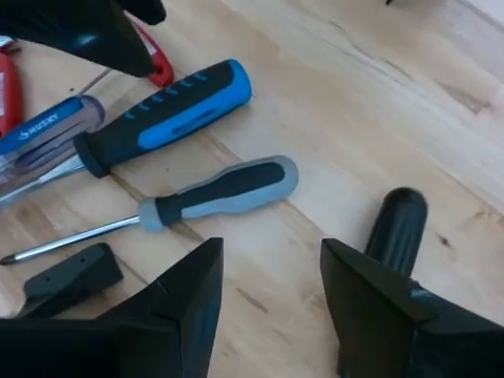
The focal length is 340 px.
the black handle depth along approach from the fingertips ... 8.0 cm
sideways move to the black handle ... 7.8 cm right
